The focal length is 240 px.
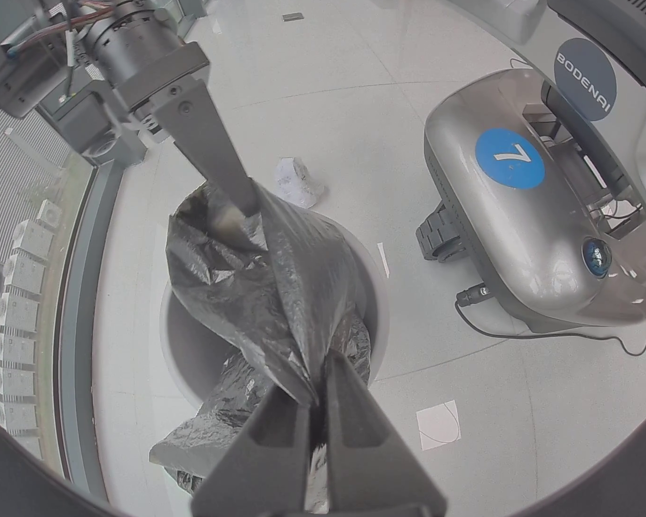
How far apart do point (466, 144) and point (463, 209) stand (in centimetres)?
9.0

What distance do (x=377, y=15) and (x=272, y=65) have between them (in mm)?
765

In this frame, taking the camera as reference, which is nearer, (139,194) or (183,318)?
(183,318)

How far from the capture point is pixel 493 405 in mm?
368

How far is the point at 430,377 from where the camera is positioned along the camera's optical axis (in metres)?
0.40

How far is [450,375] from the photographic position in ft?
1.29

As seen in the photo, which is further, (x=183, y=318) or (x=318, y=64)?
(x=318, y=64)

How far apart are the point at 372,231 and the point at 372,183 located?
121 mm

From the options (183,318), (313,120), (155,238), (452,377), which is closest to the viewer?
(183,318)

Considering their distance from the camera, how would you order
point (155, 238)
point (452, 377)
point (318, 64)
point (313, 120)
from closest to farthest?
point (452, 377) < point (155, 238) < point (313, 120) < point (318, 64)

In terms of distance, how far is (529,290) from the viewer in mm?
230

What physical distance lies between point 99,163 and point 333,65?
0.85m

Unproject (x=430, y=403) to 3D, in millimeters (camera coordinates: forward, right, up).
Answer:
(382, 188, -256)

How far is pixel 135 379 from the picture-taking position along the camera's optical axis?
40.6 centimetres

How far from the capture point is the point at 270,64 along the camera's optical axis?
0.74m

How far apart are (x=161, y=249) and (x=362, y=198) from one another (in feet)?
1.56

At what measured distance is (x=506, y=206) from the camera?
24.6cm

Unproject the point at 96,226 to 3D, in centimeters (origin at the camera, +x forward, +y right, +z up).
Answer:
(48.1, -58.6, 6.7)

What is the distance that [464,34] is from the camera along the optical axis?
0.83 m

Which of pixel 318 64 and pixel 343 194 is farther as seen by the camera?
pixel 318 64

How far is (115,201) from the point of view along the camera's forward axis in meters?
0.55

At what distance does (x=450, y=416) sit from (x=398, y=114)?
72.8cm

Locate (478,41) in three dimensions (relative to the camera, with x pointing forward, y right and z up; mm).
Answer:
(808, 802, 1045)
